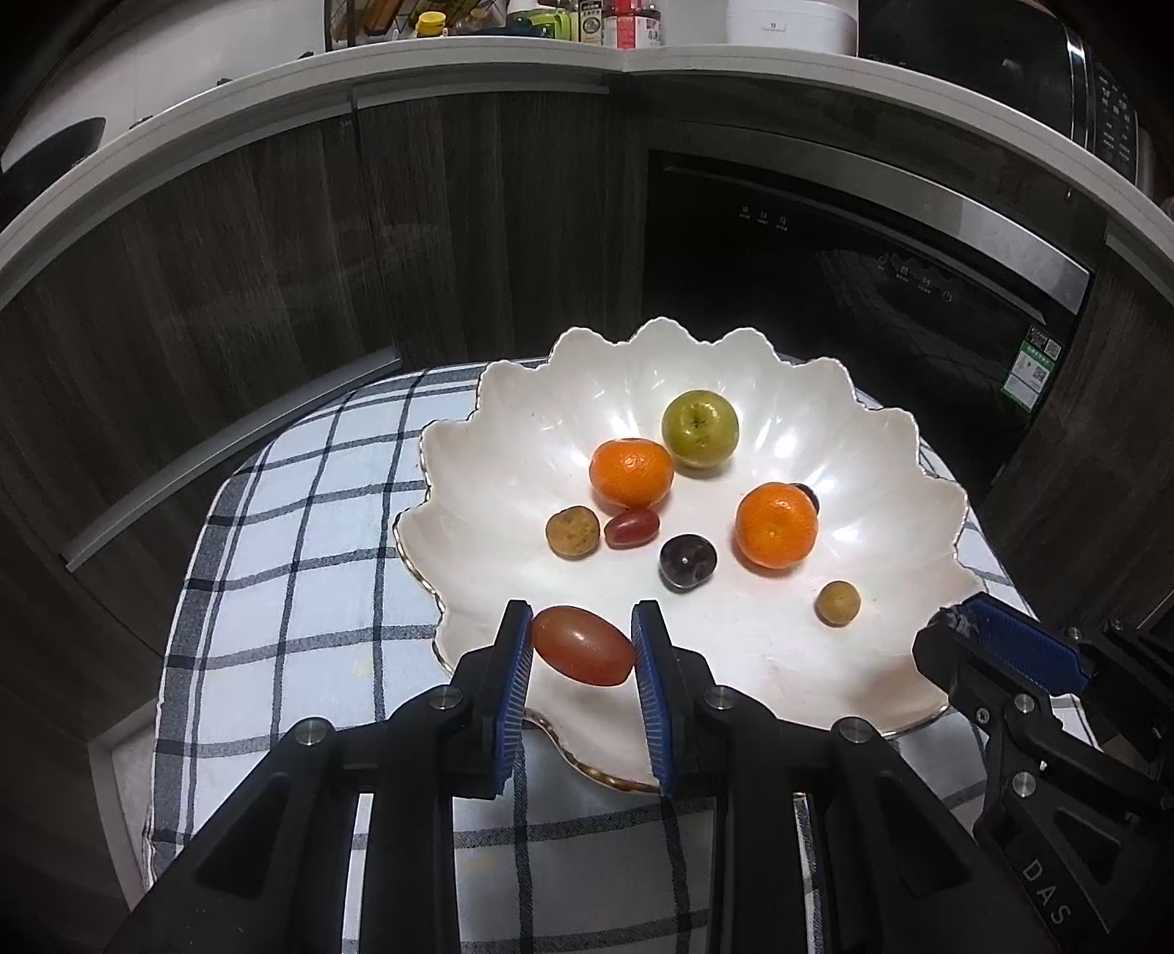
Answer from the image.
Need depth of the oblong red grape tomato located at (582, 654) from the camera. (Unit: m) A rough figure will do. Approx. 0.11 m
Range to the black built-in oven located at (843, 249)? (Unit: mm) Approx. 391 mm
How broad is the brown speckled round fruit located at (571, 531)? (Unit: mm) Approx. 28 mm
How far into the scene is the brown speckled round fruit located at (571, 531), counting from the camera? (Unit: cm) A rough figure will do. Approx. 23 cm
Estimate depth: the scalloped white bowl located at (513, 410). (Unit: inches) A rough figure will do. Approx. 10 in
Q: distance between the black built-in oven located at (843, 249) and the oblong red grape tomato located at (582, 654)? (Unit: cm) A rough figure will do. Approx. 52 cm
